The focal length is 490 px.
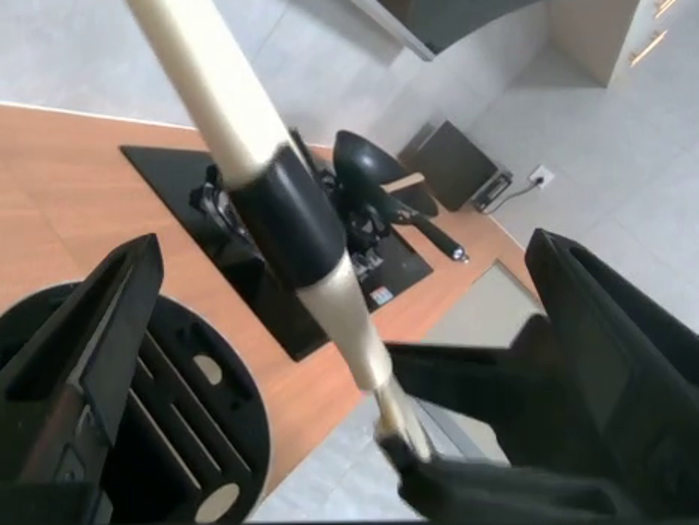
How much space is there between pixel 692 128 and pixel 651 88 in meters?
0.18

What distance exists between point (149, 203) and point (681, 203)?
1.67 metres

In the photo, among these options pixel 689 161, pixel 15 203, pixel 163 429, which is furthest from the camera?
pixel 689 161

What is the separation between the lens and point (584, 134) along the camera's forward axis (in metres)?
1.75

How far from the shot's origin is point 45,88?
563 millimetres

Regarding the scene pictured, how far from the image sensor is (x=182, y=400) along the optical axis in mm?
221

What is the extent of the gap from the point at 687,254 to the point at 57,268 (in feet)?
5.85

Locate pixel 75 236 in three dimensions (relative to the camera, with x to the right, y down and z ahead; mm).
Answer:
(-292, -27, 499)

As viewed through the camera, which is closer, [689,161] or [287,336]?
[287,336]

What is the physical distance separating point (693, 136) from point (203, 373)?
1845mm

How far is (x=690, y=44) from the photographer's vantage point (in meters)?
1.60

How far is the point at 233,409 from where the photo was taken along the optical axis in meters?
0.24

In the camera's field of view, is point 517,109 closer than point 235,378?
No

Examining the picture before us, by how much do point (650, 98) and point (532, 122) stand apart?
0.35m

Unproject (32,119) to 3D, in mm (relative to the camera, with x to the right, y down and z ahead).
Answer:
(-399, -180, 584)

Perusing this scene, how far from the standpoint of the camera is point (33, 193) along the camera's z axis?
512mm

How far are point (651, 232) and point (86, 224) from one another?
1720 mm

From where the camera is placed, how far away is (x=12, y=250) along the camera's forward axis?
450 millimetres

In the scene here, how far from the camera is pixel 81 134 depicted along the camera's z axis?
1.992 ft

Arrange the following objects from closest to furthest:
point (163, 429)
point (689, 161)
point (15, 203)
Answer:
1. point (163, 429)
2. point (15, 203)
3. point (689, 161)

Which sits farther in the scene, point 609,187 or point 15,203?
point 609,187

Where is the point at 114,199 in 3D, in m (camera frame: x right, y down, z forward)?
(-0.284, -0.076, 0.570)

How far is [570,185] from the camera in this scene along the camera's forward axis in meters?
1.77
